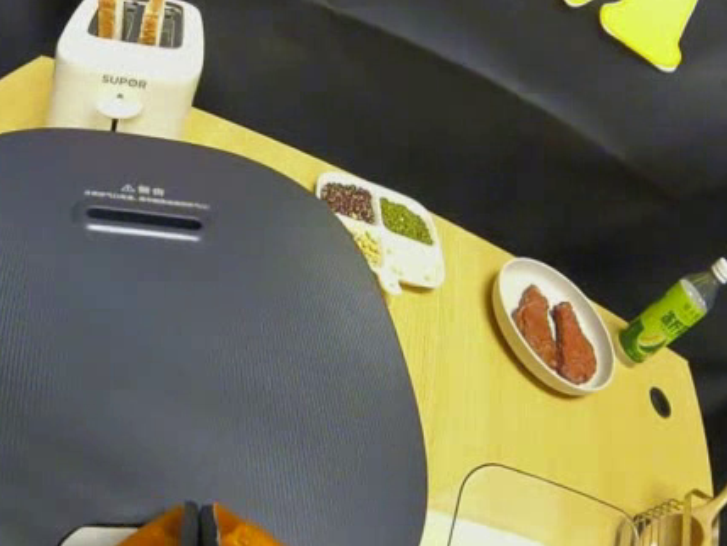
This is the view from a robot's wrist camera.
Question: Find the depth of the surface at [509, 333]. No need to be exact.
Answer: The camera is 52 centimeters from the surface at [509, 333].

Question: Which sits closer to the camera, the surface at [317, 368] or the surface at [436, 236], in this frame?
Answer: Pretty sure it's the surface at [317, 368].

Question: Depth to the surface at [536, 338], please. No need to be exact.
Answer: It's about 55 centimeters away.

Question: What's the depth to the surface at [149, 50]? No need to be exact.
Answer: I'd say 35 centimeters.

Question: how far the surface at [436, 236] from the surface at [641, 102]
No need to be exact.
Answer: 39 centimeters

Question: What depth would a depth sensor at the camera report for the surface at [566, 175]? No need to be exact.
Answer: Roughly 74 centimeters from the viewpoint.

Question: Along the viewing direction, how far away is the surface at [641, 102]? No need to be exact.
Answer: Looks like 65 centimeters.

